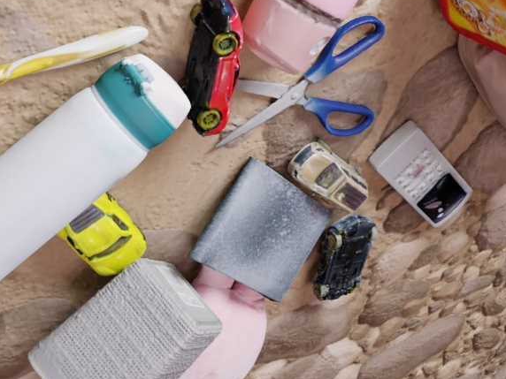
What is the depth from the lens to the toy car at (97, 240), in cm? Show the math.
Edges: (82, 212), (128, 266)
Physical size across the view ≈ 5.4 cm
Apparent size = sqrt((128 - 82)^2 + (266 - 212)^2) = 71 px
Focal length ≈ 810 px
Distance = focal length * physical size / apparent size = 810 * 5.4 / 71 = 61.6 cm
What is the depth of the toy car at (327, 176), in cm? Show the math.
Edges: (296, 152), (361, 205)
Physical size across the view ≈ 7.4 cm
Apparent size = sqrt((361 - 296)^2 + (205 - 152)^2) = 84 px
Distance = focal length * physical size / apparent size = 810 * 7.4 / 84 = 71.4 cm
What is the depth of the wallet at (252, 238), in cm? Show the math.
Edges: (292, 183), (233, 280)
Physical size across the view ≈ 9.8 cm
Apparent size = sqrt((292 - 233)^2 + (280 - 183)^2) = 114 px
Distance = focal length * physical size / apparent size = 810 * 9.8 / 114 = 69.6 cm
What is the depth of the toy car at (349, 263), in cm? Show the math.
Edges: (356, 214), (325, 300)
Physical size across the view ≈ 8.9 cm
Apparent size = sqrt((356 - 325)^2 + (300 - 214)^2) = 91 px
Distance = focal length * physical size / apparent size = 810 * 8.9 / 91 = 79.2 cm
